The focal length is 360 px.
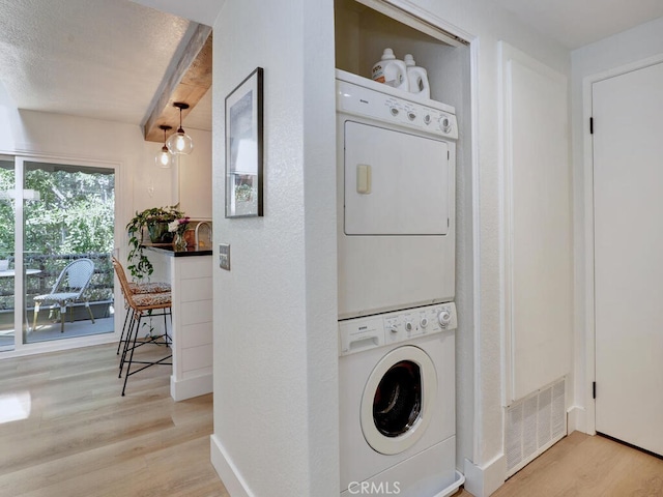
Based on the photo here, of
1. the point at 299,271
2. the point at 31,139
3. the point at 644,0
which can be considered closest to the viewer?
the point at 299,271

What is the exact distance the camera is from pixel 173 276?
8.55 feet

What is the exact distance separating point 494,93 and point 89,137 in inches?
159

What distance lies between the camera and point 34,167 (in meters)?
3.67

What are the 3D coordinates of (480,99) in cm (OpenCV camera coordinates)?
(69, -69, 166)

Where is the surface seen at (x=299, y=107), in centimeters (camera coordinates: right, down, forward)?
(-10, -45, 114)

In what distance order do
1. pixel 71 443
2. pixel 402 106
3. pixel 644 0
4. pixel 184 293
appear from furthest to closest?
pixel 184 293 > pixel 71 443 > pixel 644 0 > pixel 402 106

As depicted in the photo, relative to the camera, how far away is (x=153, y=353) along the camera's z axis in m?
3.60

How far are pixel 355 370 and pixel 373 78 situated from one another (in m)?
1.28

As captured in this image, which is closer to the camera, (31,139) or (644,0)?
(644,0)

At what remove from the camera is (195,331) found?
2705mm

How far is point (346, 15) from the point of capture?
2.00 m

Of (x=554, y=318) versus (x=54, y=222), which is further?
(x=54, y=222)

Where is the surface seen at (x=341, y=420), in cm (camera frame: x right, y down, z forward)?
(4, 62, 130)

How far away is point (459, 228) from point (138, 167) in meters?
3.79

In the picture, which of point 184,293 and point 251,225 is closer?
point 251,225

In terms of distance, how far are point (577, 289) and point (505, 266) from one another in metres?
0.82

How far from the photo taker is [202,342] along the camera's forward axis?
2734 millimetres

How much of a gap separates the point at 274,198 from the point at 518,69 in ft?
4.73

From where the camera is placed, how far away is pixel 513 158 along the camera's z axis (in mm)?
1780

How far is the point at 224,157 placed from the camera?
170cm

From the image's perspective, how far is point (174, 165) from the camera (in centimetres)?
412

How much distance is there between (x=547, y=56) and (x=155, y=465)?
122 inches
